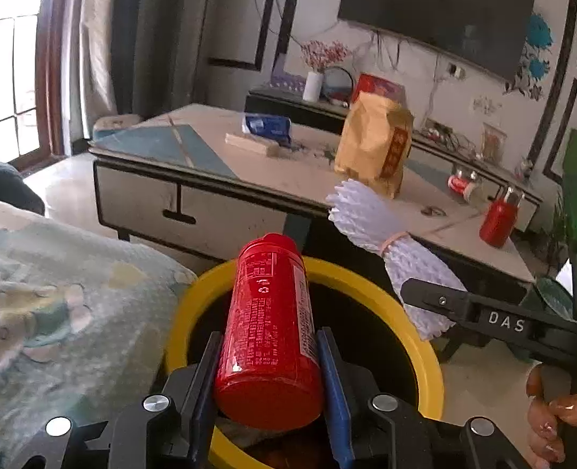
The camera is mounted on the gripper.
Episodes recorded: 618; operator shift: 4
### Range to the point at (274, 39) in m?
2.070

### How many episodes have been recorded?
A total of 618 episodes have been recorded.

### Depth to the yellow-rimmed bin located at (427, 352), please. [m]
0.317

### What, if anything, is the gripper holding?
The gripper is holding a translucent red bottle.

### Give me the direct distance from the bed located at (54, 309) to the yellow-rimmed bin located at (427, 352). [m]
0.355

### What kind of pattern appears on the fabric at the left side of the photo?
The fabric bears a floral pattern in soft, muted colours.

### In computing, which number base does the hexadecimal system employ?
Base sixteen

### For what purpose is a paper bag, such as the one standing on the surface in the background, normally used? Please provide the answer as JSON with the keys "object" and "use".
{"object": "paper bag", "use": "carrying or storing items"}

